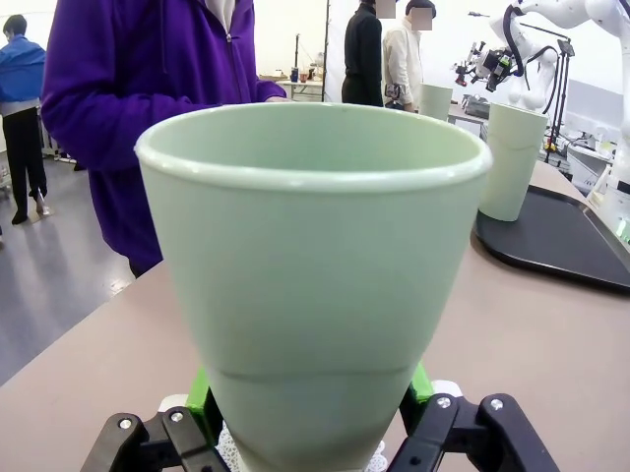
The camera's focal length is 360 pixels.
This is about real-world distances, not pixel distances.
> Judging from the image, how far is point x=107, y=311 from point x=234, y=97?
0.416 m
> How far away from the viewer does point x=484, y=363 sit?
0.228 m
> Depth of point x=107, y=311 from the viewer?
0.254 m
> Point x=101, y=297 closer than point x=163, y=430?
no
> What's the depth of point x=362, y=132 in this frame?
0.108 m
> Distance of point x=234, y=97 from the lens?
0.546 m
